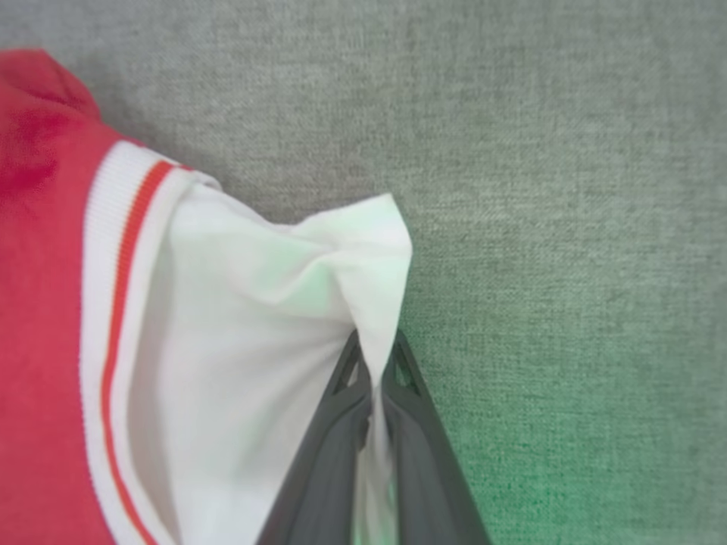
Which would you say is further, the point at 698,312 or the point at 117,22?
the point at 117,22

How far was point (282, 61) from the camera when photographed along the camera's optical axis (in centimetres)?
9.6

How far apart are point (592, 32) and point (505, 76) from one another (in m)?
0.02

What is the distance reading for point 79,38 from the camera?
104 millimetres

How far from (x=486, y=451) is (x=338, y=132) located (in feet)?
0.28

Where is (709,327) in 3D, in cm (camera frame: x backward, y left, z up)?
(-8.1, -8.0, -1.2)

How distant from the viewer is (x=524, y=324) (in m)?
0.09

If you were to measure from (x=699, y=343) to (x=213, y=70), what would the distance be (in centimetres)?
13.4

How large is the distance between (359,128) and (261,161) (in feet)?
0.08

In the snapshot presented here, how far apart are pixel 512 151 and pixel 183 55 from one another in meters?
0.09

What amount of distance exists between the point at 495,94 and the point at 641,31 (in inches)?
1.40

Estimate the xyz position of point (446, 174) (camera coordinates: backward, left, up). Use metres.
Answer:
(-0.089, -0.020, 0.023)

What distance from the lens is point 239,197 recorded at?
96 mm

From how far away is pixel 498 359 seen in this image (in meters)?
0.09

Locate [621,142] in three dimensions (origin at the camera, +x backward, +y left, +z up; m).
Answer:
(-0.084, -0.058, 0.029)

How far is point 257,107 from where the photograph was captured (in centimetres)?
9.6

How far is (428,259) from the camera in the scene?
0.09 m

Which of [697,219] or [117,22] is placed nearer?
[697,219]

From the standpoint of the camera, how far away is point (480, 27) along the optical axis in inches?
3.52

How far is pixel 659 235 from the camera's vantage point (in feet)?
0.27
